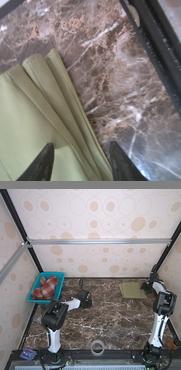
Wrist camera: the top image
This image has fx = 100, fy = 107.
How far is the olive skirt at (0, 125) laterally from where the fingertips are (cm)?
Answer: 8.4 to the left
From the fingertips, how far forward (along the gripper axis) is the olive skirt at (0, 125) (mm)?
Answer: 17
